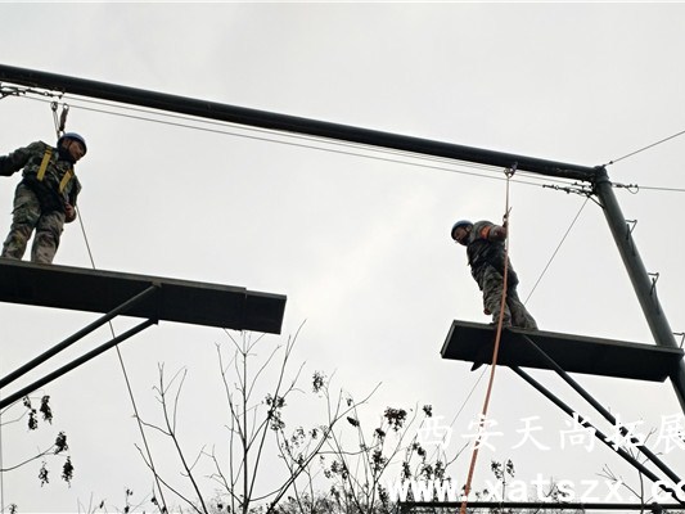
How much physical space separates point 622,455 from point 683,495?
513 millimetres

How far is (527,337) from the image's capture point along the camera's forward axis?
5.42 m

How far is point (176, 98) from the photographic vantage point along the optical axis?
6278 mm

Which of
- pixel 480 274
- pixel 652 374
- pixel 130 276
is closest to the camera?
pixel 130 276

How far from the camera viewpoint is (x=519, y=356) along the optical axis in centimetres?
559

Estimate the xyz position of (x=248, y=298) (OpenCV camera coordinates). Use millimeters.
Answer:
(-663, 295, 4896)

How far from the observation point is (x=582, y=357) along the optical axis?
5.61 meters

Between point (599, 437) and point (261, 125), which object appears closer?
point (599, 437)

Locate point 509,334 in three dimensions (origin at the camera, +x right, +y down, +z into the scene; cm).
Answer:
(131, 61, 541)

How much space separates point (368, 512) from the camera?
6.55m

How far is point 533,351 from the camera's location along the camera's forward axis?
548 centimetres

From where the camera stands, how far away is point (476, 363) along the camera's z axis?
5575 millimetres

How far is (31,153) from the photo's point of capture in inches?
228

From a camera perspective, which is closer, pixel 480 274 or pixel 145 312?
pixel 145 312

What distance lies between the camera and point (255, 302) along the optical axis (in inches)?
194

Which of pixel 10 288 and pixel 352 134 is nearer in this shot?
pixel 10 288

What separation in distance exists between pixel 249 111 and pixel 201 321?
2.27 m

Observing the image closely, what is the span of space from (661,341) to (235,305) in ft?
11.5

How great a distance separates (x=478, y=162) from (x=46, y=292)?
409cm

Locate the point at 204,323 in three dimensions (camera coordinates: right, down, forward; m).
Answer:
(-1.00, 0.48, 5.04)

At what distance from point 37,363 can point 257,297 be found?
4.82 ft

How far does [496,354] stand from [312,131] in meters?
2.76

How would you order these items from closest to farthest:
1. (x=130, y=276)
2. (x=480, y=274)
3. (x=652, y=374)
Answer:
(x=130, y=276) → (x=652, y=374) → (x=480, y=274)
